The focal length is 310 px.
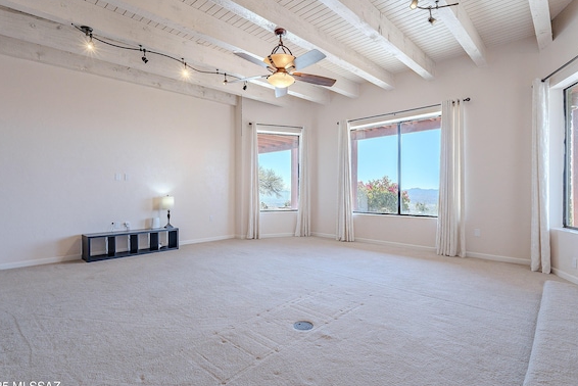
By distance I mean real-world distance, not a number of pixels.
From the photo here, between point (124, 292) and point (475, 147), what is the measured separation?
567cm

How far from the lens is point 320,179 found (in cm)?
763

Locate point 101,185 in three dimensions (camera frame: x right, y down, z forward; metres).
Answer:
(-3.29, -0.14, 5.49)

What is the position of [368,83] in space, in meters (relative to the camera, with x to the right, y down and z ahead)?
(1.74, -2.41, 6.62)

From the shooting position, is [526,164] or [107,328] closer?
[107,328]

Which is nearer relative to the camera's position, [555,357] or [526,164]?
[555,357]

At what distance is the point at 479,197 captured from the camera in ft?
16.9

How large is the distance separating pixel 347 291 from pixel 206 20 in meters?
3.83

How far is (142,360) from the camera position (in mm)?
2134

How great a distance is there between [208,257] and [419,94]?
16.3ft

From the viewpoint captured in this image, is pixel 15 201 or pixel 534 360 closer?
pixel 534 360

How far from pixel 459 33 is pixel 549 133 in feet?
6.37

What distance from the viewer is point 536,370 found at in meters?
1.64

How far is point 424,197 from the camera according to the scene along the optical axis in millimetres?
5976

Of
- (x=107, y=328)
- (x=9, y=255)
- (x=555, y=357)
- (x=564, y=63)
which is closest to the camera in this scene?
(x=555, y=357)

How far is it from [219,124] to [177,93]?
3.61ft

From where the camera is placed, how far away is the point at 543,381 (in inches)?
60.3

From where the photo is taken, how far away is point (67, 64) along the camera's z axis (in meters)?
5.00

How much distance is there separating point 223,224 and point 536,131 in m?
6.09

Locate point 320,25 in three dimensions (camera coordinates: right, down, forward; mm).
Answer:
(445, -2378, 4284)

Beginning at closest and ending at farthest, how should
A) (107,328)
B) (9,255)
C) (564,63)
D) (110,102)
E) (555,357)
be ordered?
(555,357) → (107,328) → (564,63) → (9,255) → (110,102)

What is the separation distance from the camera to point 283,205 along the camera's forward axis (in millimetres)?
7721

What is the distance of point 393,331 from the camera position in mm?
2518
